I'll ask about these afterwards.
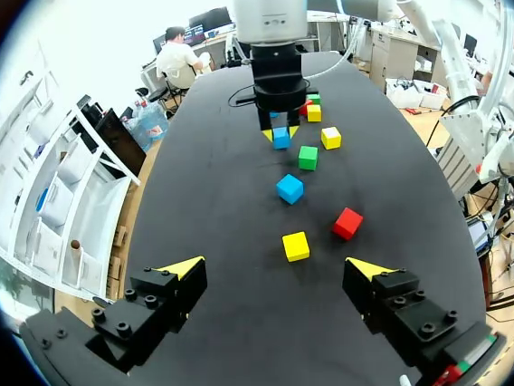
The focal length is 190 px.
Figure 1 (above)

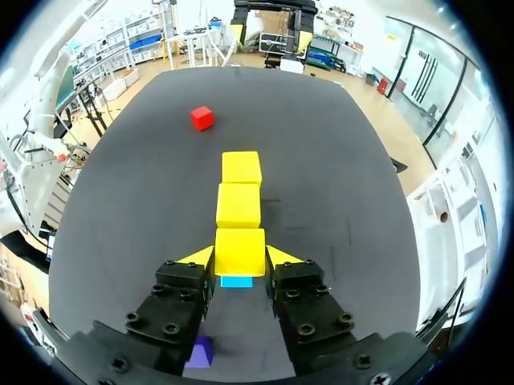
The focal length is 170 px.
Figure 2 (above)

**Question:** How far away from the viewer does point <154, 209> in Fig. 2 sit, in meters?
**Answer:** About 0.203 metres.

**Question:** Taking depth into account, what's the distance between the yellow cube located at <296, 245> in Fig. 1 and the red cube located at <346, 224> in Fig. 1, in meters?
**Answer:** About 0.076 metres.

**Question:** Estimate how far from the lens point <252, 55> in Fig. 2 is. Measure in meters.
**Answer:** About 2.800 metres.

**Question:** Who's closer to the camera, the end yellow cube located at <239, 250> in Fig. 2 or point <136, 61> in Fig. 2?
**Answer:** The end yellow cube located at <239, 250> in Fig. 2.

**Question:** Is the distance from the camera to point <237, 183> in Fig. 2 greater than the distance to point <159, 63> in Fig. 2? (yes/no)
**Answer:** No.

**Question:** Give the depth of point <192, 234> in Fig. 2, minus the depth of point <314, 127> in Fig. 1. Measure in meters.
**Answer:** -0.206 metres.

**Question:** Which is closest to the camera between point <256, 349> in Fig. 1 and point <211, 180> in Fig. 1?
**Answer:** Point <256, 349> in Fig. 1.

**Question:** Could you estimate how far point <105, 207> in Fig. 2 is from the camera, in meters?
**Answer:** About 0.197 metres.

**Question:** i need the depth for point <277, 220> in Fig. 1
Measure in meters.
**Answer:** About 0.297 metres.

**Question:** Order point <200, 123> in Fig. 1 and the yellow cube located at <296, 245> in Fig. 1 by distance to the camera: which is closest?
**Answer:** The yellow cube located at <296, 245> in Fig. 1.

